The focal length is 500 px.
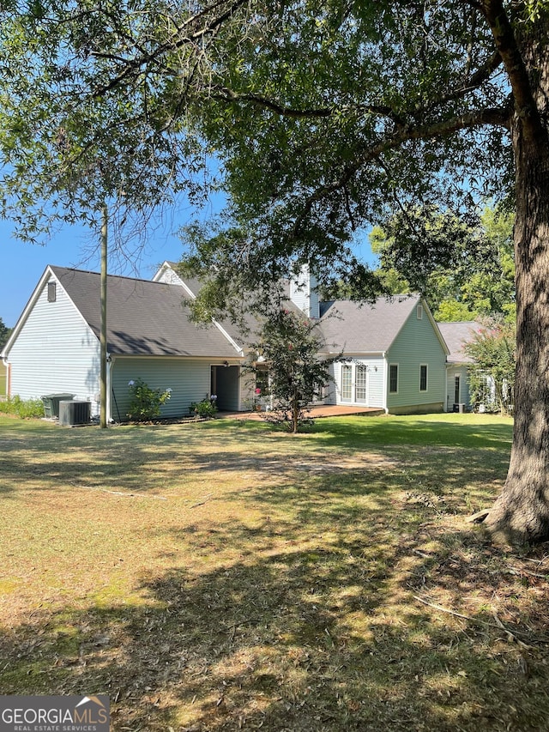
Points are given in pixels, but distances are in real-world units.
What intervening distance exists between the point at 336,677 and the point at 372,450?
27.6ft

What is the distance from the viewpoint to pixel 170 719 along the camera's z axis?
2.43 m

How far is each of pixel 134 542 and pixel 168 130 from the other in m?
4.67

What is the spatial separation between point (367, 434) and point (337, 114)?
34.1 ft

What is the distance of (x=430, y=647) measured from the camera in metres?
3.06

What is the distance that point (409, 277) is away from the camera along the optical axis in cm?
1041

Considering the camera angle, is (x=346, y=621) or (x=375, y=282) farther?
(x=375, y=282)

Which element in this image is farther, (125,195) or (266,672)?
(125,195)

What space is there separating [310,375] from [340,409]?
34.0 ft

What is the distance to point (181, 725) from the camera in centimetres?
239

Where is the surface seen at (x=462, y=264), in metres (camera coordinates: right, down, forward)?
(3.57, -1.92, 9.52)

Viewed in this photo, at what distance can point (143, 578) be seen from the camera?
402cm

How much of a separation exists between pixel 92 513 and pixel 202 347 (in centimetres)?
1540

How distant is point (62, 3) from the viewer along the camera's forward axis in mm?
5305

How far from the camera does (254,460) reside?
9578 mm

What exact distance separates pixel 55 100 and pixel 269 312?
7523 mm

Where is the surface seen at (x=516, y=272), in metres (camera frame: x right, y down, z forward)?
(2.32, -0.90, 4.81)

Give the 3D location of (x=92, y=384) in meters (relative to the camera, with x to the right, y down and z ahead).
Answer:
(-6.77, 0.67, 18.64)

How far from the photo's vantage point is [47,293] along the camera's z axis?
20.7m

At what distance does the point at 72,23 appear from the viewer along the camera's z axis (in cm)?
576

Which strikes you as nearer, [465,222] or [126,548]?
[126,548]

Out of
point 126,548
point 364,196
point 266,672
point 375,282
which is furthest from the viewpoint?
point 375,282

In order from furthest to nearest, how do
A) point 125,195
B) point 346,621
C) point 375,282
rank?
1. point 375,282
2. point 125,195
3. point 346,621
